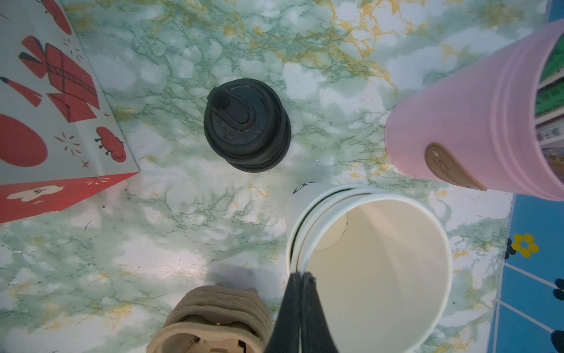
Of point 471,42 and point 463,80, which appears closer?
point 463,80

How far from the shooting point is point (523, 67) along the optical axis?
0.355 ft

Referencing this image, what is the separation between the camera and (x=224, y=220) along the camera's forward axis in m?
0.251

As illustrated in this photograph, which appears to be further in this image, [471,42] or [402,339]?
[471,42]

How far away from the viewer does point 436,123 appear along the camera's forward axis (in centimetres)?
16.8

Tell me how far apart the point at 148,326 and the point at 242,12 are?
0.390 metres

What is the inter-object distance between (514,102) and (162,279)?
0.366 meters

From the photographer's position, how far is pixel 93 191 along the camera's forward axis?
0.761 ft

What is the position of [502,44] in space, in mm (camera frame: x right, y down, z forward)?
(267, -157, 256)

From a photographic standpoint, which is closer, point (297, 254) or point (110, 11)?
point (297, 254)

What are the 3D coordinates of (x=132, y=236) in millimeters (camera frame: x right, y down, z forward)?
(-208, 77, 247)

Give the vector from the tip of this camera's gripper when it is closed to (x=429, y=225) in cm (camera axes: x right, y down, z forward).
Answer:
(7.3, -2.3, 1.3)

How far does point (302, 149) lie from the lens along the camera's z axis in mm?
251

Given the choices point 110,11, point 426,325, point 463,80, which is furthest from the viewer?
point 110,11

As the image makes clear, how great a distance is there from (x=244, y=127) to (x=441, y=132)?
0.578 feet

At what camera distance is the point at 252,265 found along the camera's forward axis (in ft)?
0.838

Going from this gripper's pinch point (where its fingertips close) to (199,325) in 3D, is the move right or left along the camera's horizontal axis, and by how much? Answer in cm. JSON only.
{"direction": "left", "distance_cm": 8.3}

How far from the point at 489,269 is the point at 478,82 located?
10.52 inches

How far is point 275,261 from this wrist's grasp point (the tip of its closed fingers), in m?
0.175

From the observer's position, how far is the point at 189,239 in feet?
0.821

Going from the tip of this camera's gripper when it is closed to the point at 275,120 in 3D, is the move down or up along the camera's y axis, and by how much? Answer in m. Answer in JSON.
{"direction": "up", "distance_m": 0.100}

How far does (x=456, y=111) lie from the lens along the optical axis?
0.487 ft

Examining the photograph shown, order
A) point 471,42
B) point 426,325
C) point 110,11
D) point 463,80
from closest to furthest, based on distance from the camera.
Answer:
point 426,325 < point 463,80 < point 110,11 < point 471,42

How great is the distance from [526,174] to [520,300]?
31.8 centimetres

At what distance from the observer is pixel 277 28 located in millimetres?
243

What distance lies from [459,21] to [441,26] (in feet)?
0.084

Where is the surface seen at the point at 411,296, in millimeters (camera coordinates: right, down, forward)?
(71, 73, 123)
